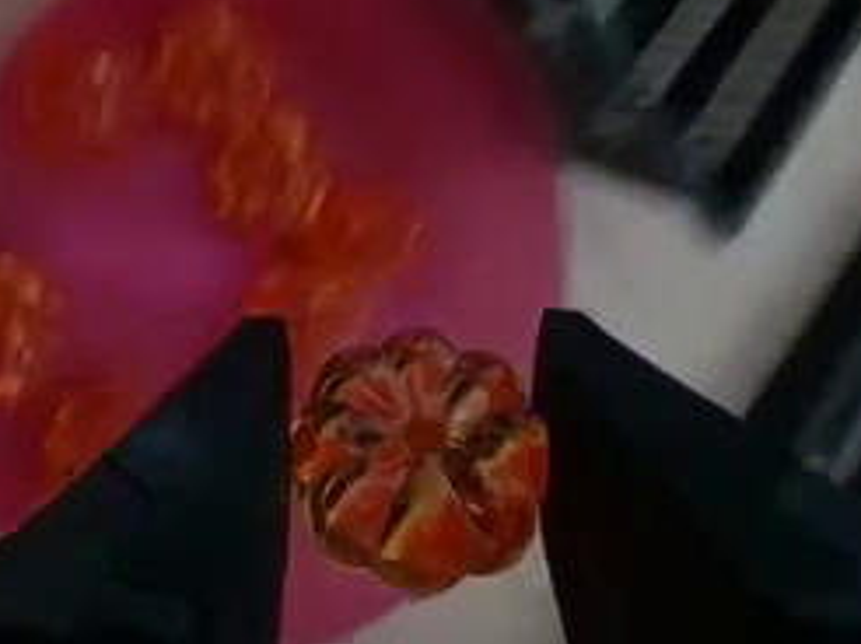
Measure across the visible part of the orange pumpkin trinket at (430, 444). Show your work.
True span ≈ 2.0 cm
Edges: (372, 568), (475, 350)
Span in the image = sqrt((475 - 372)^2 + (568 - 350)^2) = 241 px
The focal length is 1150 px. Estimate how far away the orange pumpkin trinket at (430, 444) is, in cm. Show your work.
Distance = focal length * true span / span in the image = 1150 * 2.0 / 241 = 9.5 cm
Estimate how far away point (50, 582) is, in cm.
5.9
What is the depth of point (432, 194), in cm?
22.8
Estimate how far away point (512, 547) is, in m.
0.094
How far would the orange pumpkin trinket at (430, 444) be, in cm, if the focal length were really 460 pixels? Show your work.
Distance = focal length * true span / span in the image = 460 * 2.0 / 241 = 3.8 cm
